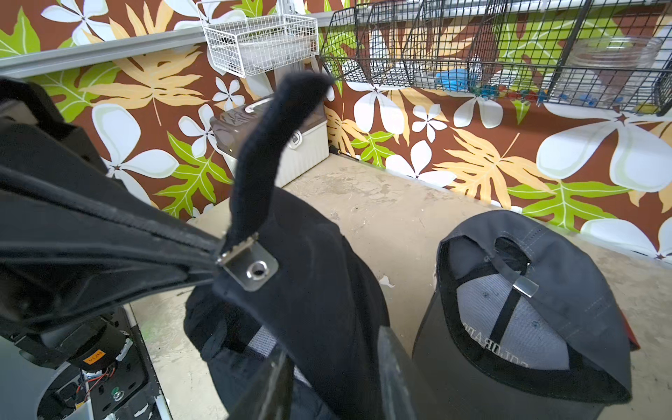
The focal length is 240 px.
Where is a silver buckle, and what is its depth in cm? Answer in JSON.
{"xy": [250, 264], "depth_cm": 8.6}
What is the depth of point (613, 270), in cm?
43.5
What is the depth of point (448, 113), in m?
0.590
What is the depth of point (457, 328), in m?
0.311
